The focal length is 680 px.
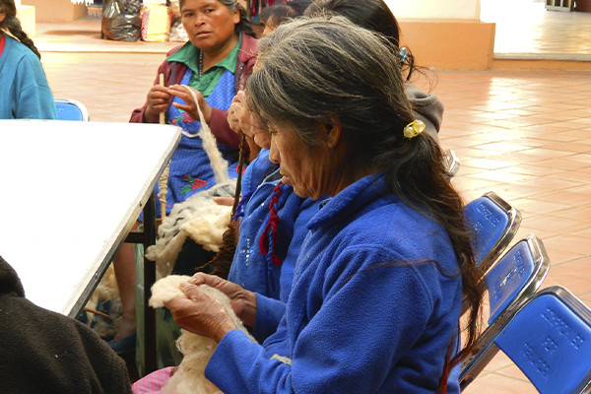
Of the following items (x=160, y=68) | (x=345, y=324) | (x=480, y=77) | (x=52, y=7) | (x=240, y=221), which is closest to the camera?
(x=345, y=324)

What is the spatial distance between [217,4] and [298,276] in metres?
1.92

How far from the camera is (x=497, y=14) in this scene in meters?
16.4

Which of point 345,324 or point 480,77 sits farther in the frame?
point 480,77

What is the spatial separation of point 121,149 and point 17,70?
85cm

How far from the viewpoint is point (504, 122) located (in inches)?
250

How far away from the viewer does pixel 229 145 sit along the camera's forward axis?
272cm

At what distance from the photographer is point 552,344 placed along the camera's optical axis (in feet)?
3.93

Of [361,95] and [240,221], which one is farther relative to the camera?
[240,221]

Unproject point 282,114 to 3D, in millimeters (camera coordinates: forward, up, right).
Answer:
(1150, 139, -23)

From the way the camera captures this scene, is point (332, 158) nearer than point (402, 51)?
Yes

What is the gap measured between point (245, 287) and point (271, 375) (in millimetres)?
578

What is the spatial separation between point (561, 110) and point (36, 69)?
18.3 feet

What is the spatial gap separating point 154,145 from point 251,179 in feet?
1.38

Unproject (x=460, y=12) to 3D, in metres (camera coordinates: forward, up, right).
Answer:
(8.74, 2.38, 2.12)

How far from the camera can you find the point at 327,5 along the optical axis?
6.90 feet

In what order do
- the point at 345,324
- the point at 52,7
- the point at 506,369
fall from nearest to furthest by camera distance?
the point at 345,324, the point at 506,369, the point at 52,7

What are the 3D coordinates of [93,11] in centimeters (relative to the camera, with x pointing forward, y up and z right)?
(1404, 384, -419)

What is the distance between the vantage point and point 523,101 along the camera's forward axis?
725 centimetres

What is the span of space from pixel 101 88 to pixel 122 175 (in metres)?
5.74

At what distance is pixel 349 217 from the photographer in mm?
1158

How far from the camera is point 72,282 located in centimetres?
122

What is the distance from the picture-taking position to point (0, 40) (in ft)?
9.02
